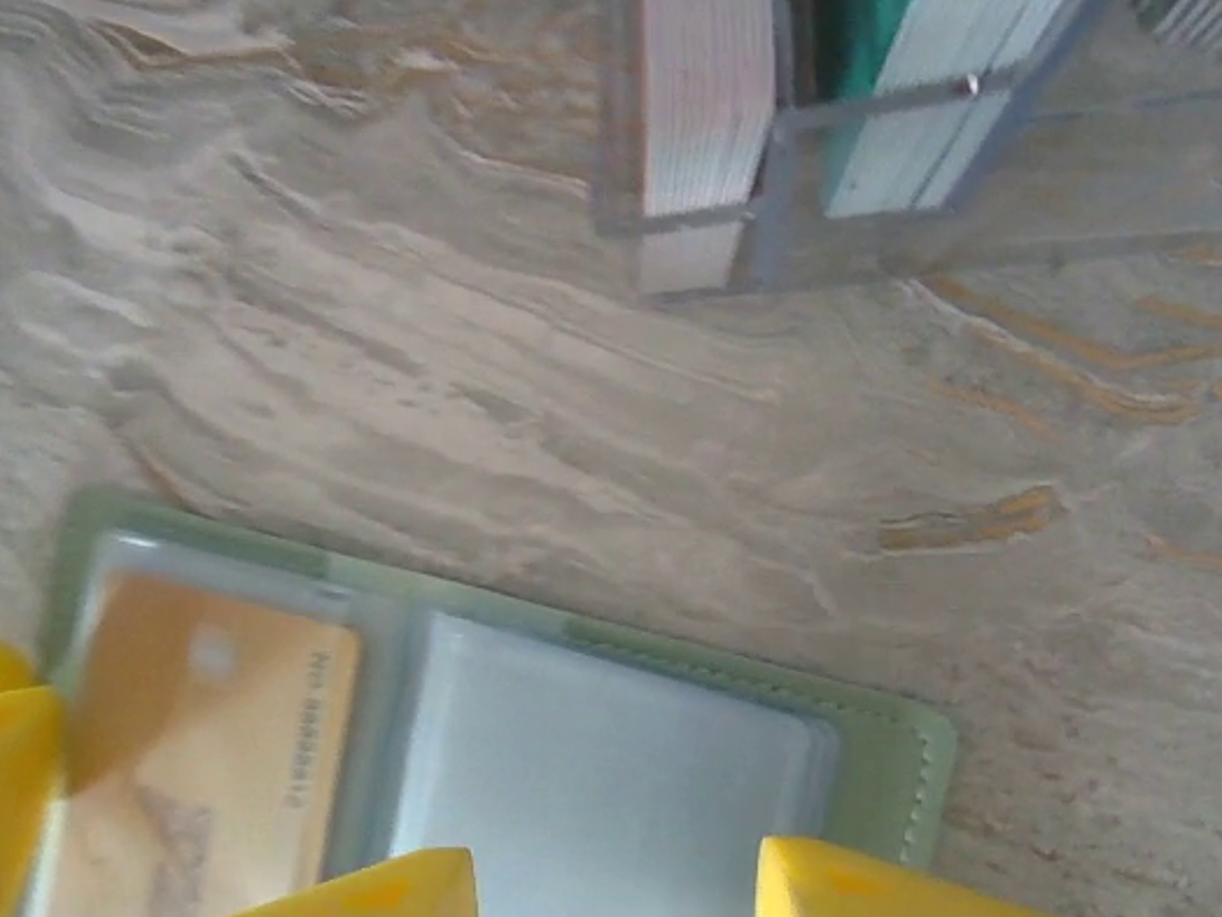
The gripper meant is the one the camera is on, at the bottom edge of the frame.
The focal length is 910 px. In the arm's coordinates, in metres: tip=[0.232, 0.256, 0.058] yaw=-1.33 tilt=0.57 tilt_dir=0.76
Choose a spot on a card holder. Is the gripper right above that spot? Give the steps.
Card holder: pixel (882, 752)
Going straight down, the gripper lands at: (701, 797)
Error right in the picture ≈ 0.025 m
Error up in the picture ≈ 0.007 m
Picture right, in the arm's axes = (cos(yaw), sin(yaw)) = (cos(-1.33), sin(-1.33)) = (0.238, -0.971)
Picture up, in the arm's axes = (-sin(yaw), cos(yaw)) = (0.971, 0.238)
Move = error right * picture right + error up * picture up = 0.025 * (0.238, -0.971) + 0.007 * (0.971, 0.238) = (0.013, -0.023) m
Target = tip + move = (0.232, 0.256) + (0.013, -0.023) = (0.245, 0.233) m
Length of the move = sqrt(0.013^2 + (-0.023)^2) = 0.026 m
Lined up (within 0.02 m)? 0.026 >= 0.02, so no
